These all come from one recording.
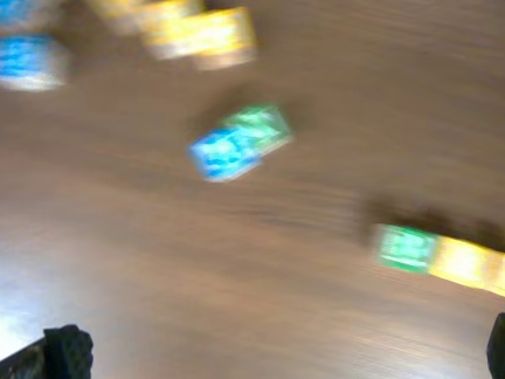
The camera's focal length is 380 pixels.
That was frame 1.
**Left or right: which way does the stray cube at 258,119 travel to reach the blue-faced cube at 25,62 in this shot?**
Left

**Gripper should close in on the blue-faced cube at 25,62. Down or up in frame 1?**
Up

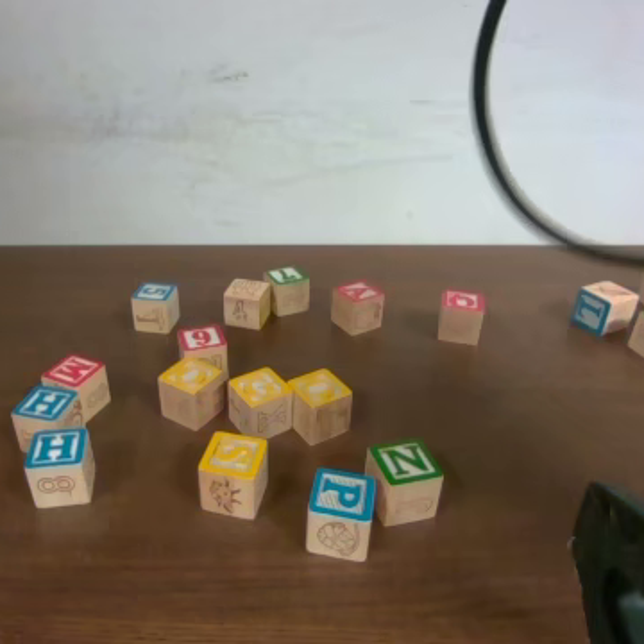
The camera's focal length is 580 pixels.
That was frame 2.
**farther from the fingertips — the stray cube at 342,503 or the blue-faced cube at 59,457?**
The blue-faced cube

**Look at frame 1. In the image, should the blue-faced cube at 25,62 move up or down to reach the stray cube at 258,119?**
Down

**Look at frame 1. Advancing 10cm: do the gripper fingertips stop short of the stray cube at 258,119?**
Yes

